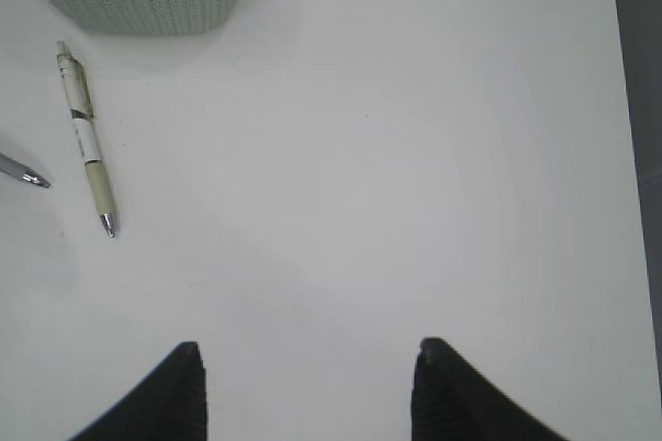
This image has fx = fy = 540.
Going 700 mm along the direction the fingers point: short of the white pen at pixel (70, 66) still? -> No.
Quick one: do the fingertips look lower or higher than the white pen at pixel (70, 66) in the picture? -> Lower.
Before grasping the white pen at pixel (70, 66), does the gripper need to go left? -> Yes.
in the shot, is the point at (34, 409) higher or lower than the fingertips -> Lower.
